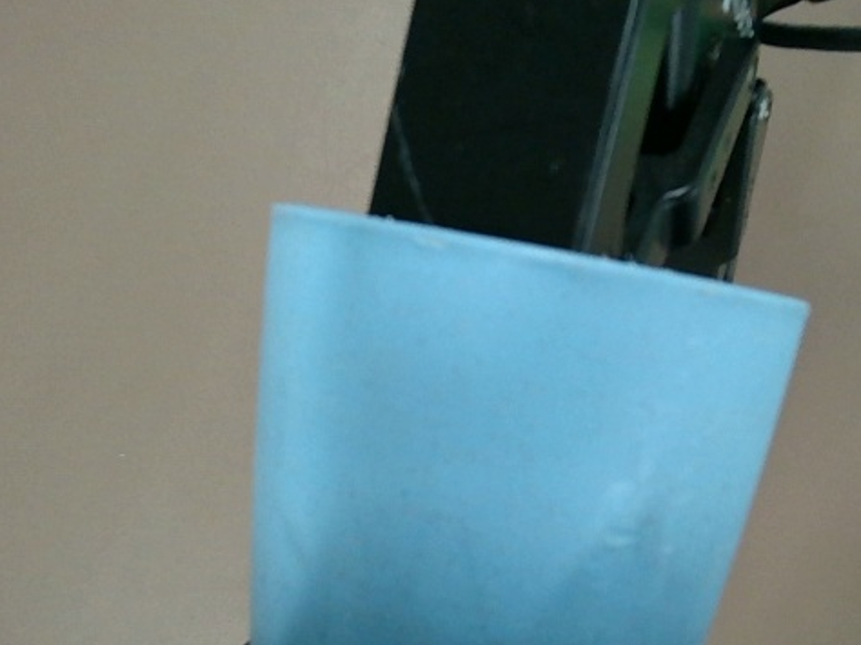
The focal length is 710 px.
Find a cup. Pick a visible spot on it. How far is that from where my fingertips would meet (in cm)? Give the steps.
Where the fingertips would meet: pixel (481, 639), depth ≈ 16.4 cm
Cup: pixel (513, 436), depth ≈ 8.6 cm
Ahead = object depth - fingertip depth = 8.6 - 16.4 = -7.8 cm
Right of the fingertips ≈ 0.9 cm
Down from the fingertips ≈ -5.4 cm
Straight-line distance = √(ahead² + right² + down²) = √((-7.8)² + 0.9² + (-5.4)²) = 9.5 cm
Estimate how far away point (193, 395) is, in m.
0.406
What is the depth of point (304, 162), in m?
0.417
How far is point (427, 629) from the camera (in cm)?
9.2
